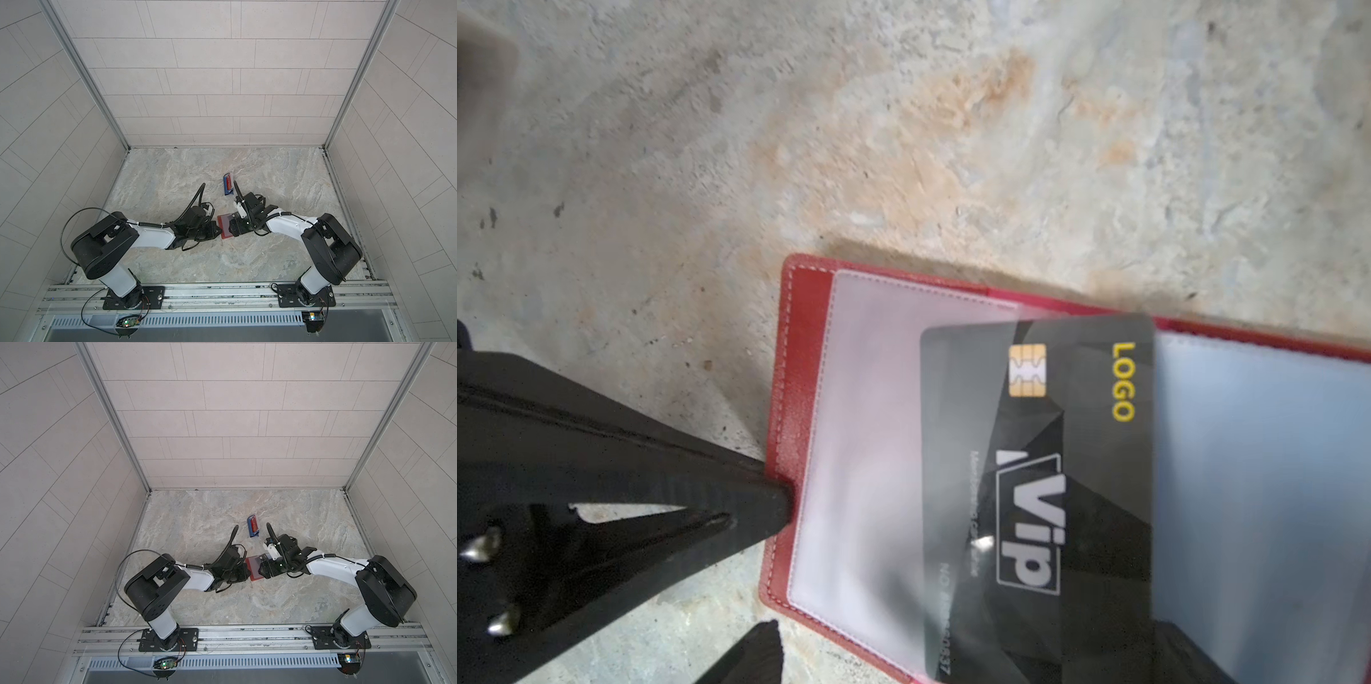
Query: gap between jaw tips and the card holder at 804,365? [centimeters] Number only.
Result: 8.0
